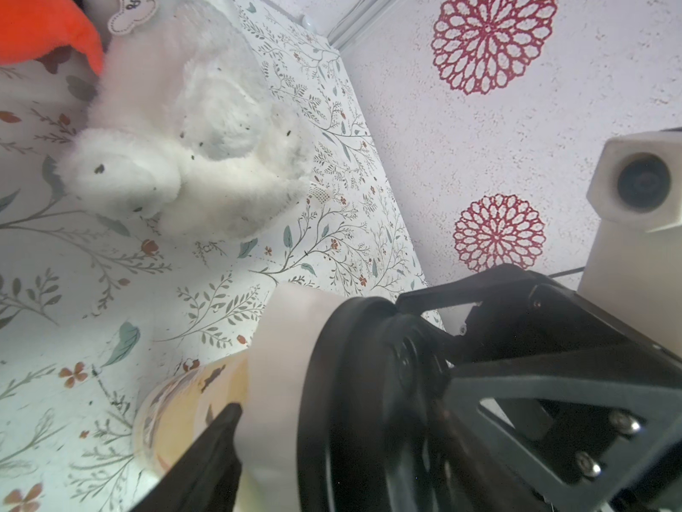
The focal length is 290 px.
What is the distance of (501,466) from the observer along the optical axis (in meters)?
0.067

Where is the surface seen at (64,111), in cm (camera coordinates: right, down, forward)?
(-19.2, -9.5, 19.8)

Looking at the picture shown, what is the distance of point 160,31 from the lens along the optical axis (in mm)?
170

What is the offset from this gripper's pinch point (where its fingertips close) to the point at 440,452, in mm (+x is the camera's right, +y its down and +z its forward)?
(27, 2, -15)

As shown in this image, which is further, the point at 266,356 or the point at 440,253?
the point at 440,253

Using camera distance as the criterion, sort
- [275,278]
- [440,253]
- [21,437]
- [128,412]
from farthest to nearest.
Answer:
[440,253]
[275,278]
[128,412]
[21,437]

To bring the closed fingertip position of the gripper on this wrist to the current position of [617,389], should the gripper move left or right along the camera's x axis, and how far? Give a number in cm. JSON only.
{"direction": "right", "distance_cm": 8.0}

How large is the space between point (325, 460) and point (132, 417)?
0.583 ft

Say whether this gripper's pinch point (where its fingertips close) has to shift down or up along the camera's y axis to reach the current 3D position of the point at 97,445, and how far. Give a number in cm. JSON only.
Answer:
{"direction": "down", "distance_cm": 5.3}

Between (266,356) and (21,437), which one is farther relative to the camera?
(21,437)

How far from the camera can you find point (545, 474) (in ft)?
0.303

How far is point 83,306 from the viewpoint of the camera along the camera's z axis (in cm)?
17.9

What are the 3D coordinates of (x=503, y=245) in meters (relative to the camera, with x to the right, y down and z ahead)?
(0.346, -0.020, 0.609)

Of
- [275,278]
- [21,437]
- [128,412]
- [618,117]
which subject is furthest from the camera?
[618,117]

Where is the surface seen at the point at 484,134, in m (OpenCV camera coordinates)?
(0.290, -0.232, 0.576)

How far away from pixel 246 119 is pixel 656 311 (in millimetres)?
203

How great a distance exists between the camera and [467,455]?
0.074 m

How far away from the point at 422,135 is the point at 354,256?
14.67 inches

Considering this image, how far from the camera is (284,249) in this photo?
0.321 meters

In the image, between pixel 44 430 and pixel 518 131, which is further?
pixel 518 131

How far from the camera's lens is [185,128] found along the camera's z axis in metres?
0.145

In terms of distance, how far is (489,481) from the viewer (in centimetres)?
6.6

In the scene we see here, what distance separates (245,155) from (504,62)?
1.922 feet

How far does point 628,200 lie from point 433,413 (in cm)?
11.9

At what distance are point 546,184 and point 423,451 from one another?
2.025 feet

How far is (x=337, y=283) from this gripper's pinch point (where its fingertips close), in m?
0.279

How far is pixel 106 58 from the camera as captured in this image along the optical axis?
184mm
